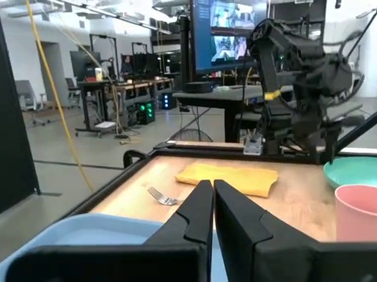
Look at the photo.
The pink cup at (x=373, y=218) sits 27.7 cm from the gripper's fingertips.
